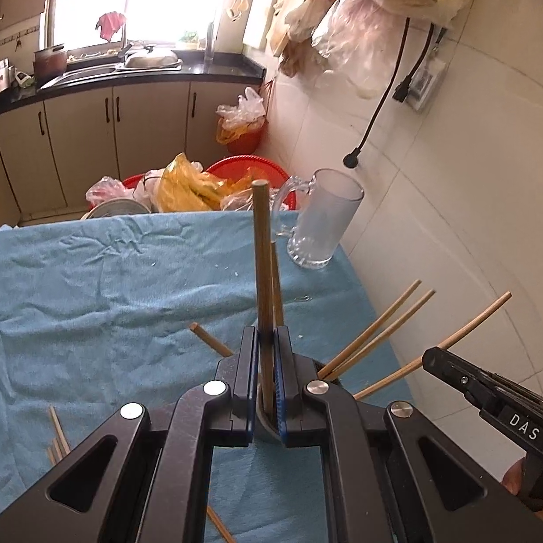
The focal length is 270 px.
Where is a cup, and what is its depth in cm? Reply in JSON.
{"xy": [328, 194], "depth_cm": 35.2}
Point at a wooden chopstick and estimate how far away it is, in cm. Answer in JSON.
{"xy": [401, 300], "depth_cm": 21.6}
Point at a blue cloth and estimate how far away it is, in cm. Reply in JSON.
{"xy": [78, 313], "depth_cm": 30.5}
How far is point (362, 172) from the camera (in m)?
0.579
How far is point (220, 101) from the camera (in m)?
1.111
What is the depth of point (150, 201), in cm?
73.9
